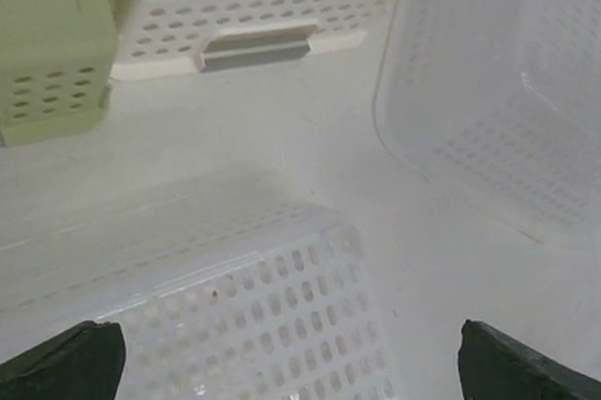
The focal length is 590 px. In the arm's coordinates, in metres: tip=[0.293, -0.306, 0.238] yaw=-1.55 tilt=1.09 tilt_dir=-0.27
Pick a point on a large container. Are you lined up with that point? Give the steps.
Large container: pixel (540, 75)
Spot straight below the gripper: (153, 338)
Gap right in the picture ≈ 0.245 m
Gap up in the picture ≈ 0.172 m
Picture right, in the arm's axes = (cos(yaw), sin(yaw)) = (cos(-1.55), sin(-1.55)) = (0.021, -1.000)
Picture up, in the arm's axes = (-sin(yaw), cos(yaw)) = (1.000, 0.021)
Move = gap right × picture right + gap up × picture up = 0.245 × (0.021, -1.000) + 0.172 × (1.000, 0.021) = (0.177, -0.241) m
Target = tip + move = (0.293, -0.306) + (0.177, -0.241) = (0.470, -0.547) m
Distance to move = √(0.177² + (-0.241)²) = 0.299 m
Lined up (within 0.02 m)? 0.299 ≥ 0.02, so no
